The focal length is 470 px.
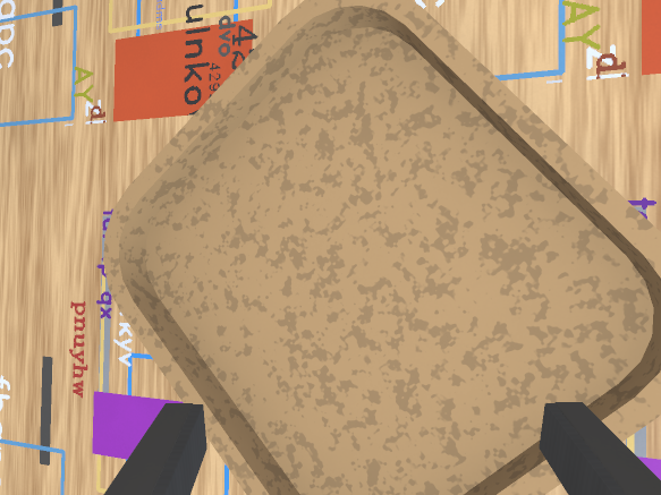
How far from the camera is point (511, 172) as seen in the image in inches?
5.91

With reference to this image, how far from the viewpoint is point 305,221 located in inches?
6.68

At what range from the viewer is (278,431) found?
170mm

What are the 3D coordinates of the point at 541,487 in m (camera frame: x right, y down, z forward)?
(0.058, 0.067, 0.132)

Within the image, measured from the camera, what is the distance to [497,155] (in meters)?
0.15

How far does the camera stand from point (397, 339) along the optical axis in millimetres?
159

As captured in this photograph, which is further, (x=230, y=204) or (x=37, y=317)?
(x=37, y=317)

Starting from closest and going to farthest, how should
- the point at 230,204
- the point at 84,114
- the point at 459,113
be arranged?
1. the point at 459,113
2. the point at 230,204
3. the point at 84,114

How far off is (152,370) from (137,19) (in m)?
0.14

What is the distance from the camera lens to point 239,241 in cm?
17.7

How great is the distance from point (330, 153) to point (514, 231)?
0.219 feet

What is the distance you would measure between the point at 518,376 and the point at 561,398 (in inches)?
0.52

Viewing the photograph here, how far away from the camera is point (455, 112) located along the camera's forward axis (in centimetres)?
15.6

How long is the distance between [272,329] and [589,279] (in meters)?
0.10

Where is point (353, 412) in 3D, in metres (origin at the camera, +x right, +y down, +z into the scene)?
(0.008, 0.057, 0.163)

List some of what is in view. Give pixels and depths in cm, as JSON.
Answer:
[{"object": "tray", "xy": [390, 274], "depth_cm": 16.0}]

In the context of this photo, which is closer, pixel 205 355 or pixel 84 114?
pixel 205 355

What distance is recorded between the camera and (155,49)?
0.636 feet
